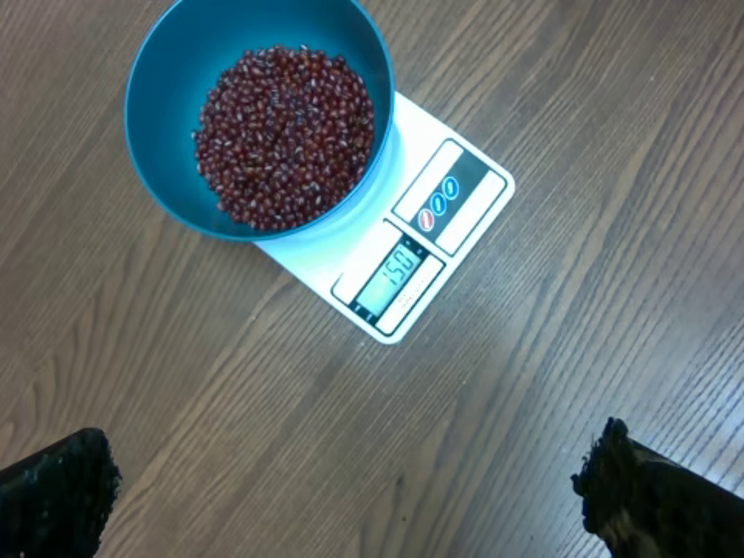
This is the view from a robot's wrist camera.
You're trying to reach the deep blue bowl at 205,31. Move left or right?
Left

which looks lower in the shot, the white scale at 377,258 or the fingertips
The fingertips

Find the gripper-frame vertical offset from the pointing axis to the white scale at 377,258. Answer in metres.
0.074 m down

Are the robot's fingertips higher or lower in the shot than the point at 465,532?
Higher

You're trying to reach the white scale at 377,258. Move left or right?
Right

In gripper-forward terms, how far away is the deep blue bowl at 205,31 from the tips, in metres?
0.301 m

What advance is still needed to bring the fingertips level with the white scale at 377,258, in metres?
0.264 m

